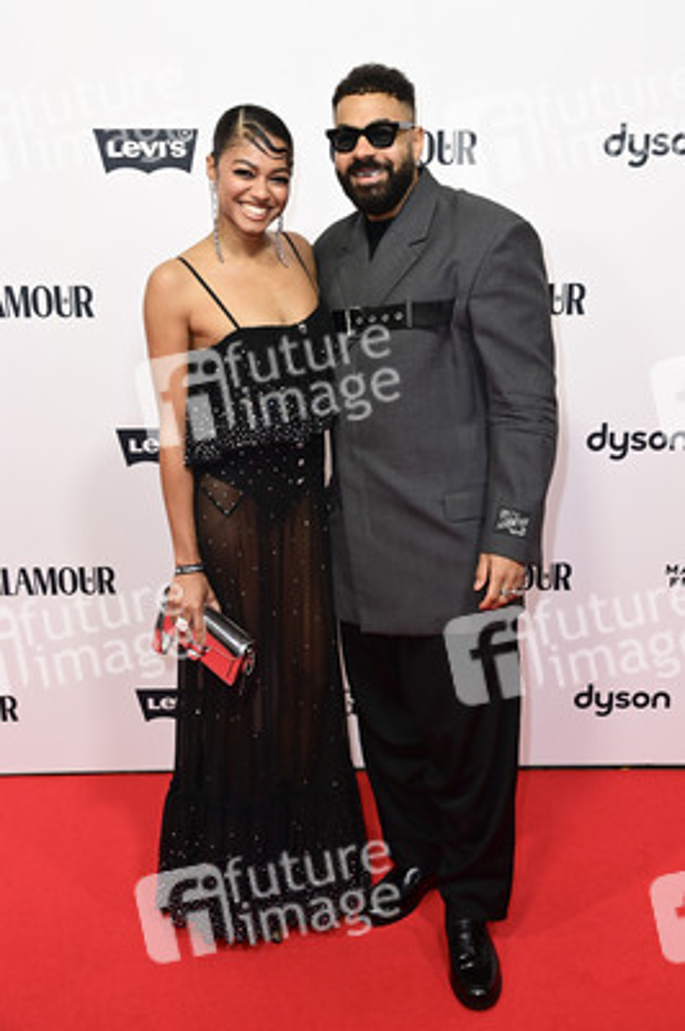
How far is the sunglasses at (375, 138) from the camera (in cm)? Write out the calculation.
Opposite edges: (326, 136), (415, 126)
Real span ≈ 17.0 cm
Span in the image = √((415 - 326)² + (136 - 126)²) = 90 px
Focal length ≈ 1090 px
Depth = focal length · real span / span in the image = 1090 · 17.0 / 90 = 205.9 cm
